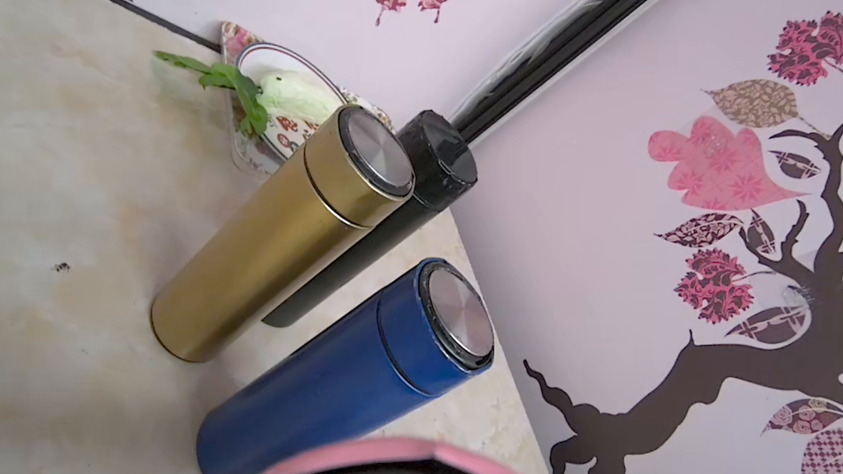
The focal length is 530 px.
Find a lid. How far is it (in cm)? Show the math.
Pixel: (435, 147)
Endpoints: (405, 126), (461, 194)
Span in the image = sqrt((461 - 405)^2 + (194 - 126)^2) = 88 px
True span ≈ 5.9 cm
Depth = focal length * true span / span in the image = 530 * 5.9 / 88 = 35.5 cm
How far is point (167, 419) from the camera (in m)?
0.370
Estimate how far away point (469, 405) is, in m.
0.644
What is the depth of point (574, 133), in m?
0.829
